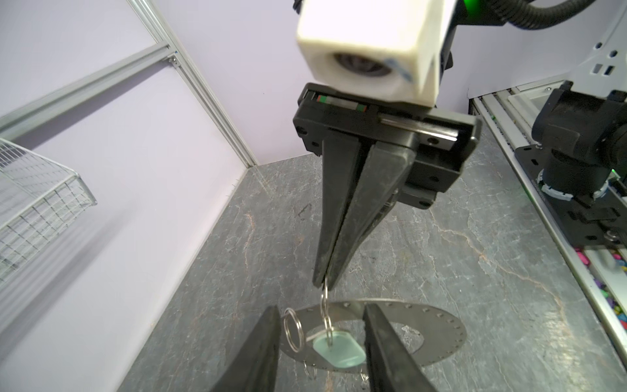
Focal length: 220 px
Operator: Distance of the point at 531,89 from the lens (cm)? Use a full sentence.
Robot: The range from the camera to the point at 531,89 is 51.9cm.
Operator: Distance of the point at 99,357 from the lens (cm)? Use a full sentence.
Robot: The range from the camera to the point at 99,357 is 41.8cm.
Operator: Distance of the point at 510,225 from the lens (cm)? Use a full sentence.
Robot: The range from the camera to the point at 510,225 is 33.6cm.
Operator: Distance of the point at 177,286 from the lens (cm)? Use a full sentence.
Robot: The range from the camera to the point at 177,286 is 53.1cm.
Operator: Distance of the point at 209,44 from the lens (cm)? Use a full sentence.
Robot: The range from the camera to the point at 209,44 is 60.4cm.
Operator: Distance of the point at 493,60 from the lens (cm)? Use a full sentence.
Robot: The range from the camera to the point at 493,60 is 52.2cm.
